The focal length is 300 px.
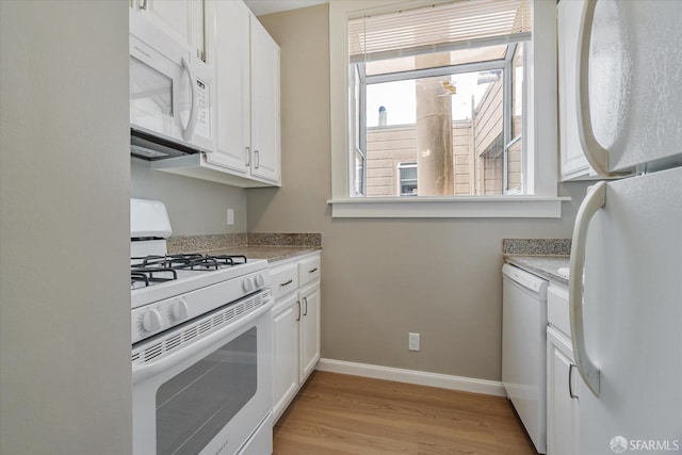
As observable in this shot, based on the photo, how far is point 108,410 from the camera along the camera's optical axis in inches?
18.7

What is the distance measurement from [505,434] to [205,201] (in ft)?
7.38

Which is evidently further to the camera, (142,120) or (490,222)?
(490,222)

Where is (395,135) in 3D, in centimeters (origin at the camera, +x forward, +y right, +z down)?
(241, 44, -73)

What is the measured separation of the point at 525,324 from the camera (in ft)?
5.10

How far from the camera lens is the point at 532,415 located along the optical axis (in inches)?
57.9

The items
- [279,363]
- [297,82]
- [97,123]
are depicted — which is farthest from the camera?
[297,82]

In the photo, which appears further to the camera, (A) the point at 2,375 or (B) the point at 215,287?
(B) the point at 215,287

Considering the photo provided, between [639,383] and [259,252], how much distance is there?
175 cm

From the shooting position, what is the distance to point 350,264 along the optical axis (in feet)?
7.51

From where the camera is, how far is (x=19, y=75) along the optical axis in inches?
14.5

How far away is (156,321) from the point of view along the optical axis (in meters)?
0.81

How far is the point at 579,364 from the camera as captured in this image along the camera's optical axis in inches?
24.0

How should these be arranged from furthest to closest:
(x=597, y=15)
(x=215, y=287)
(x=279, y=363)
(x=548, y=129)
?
(x=548, y=129), (x=279, y=363), (x=215, y=287), (x=597, y=15)

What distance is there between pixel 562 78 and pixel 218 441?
2580 mm

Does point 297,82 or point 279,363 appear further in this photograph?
point 297,82

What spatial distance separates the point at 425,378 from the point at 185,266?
5.82ft

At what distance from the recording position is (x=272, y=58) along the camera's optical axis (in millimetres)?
2258

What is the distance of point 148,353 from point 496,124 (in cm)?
250

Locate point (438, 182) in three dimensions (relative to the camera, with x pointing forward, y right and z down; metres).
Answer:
(2.29, 0.74, -0.34)

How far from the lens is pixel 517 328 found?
5.55 feet

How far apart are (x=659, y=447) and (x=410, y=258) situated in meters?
1.75

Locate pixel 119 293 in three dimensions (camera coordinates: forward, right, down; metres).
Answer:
(0.51, -0.37, 0.11)
